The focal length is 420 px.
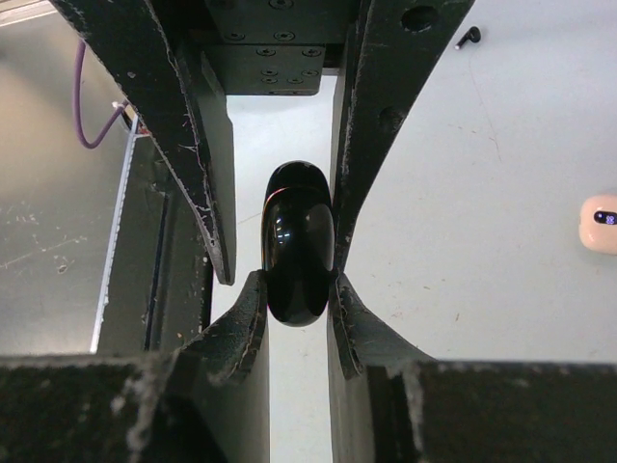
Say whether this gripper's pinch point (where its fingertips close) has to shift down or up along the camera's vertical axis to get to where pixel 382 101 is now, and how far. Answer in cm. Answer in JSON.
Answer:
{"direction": "up", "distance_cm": 5.3}

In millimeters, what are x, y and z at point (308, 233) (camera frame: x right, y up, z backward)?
(0, -1, -124)

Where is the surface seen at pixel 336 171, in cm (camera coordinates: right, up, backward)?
(0.9, 2.0, -13.5)

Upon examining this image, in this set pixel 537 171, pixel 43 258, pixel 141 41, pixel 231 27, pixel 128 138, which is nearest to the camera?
pixel 141 41

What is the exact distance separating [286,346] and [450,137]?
279 millimetres

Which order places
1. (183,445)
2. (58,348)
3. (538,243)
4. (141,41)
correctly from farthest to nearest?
1. (58,348)
2. (538,243)
3. (141,41)
4. (183,445)

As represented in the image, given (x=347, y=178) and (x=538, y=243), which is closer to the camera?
(x=347, y=178)

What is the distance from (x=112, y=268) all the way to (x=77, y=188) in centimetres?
14.0

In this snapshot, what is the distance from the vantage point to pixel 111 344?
1.434 feet

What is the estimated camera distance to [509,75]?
1.515ft

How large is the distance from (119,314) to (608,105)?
559 millimetres

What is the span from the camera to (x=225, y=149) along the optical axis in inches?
5.99

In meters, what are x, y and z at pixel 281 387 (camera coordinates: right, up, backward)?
(-0.025, -0.146, -0.387)

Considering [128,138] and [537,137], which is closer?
[537,137]

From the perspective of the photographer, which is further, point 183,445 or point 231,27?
point 231,27

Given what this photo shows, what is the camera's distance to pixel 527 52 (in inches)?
18.40

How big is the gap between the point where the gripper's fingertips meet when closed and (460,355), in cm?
26.9

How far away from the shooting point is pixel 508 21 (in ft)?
1.607

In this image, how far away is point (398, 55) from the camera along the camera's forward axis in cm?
9.8

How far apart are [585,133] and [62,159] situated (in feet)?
2.091

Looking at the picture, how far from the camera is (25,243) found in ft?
1.711

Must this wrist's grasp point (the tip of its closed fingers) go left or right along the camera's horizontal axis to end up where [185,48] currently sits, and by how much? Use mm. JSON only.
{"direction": "left", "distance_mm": 29}

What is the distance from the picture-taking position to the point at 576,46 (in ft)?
1.499

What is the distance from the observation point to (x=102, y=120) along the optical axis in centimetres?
58.0

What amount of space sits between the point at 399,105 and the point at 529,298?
0.322 m

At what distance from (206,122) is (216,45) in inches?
1.10

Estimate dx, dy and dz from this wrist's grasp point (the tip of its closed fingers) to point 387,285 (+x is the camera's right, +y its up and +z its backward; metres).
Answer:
(0.078, -0.035, -0.252)
